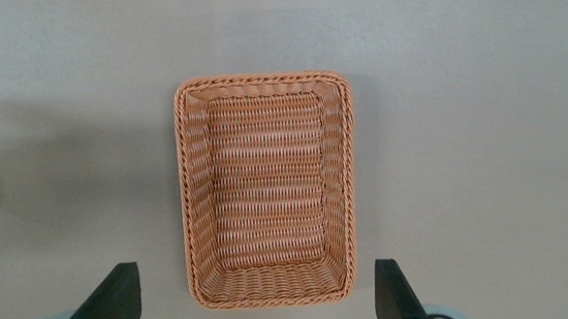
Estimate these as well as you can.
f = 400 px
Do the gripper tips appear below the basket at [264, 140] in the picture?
Yes.
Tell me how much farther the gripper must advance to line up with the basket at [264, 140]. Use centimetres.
44.9 cm.
